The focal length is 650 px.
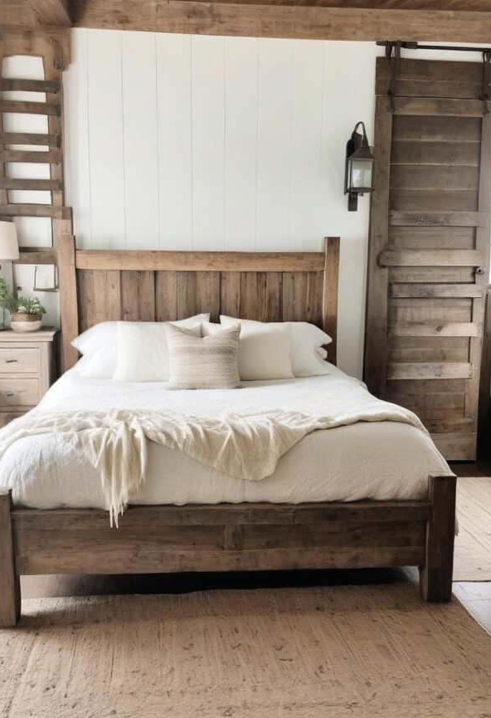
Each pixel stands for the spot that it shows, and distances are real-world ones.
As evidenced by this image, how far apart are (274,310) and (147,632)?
2.46 meters

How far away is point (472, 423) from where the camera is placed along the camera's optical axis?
4578 millimetres

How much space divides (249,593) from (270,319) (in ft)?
6.92

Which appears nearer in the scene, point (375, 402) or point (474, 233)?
point (375, 402)

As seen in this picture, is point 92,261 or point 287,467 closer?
point 287,467

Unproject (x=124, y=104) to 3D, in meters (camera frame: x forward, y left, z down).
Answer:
(4.14, 0.78, -1.64)

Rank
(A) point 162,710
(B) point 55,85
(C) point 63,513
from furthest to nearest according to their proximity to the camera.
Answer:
(B) point 55,85
(C) point 63,513
(A) point 162,710

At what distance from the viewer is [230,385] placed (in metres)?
3.48

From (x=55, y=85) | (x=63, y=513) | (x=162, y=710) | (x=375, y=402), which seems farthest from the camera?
(x=55, y=85)

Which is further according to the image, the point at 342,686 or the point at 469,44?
the point at 469,44

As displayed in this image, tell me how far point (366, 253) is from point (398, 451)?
222 centimetres

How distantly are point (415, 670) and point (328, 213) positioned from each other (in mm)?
3009

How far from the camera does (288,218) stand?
4.37 metres

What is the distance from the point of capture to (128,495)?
2330mm

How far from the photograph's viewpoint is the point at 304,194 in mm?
4367

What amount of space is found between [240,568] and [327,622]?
0.37 m

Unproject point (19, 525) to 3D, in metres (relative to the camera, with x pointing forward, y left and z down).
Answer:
(2.31, 0.80, 0.59)

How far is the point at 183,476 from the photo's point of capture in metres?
2.38

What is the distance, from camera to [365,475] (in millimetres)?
2489

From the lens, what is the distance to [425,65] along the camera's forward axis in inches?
169

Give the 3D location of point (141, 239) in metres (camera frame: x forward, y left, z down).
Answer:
(4.26, 0.69, -0.79)

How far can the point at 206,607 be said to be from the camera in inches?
98.0

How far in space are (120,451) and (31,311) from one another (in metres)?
2.02
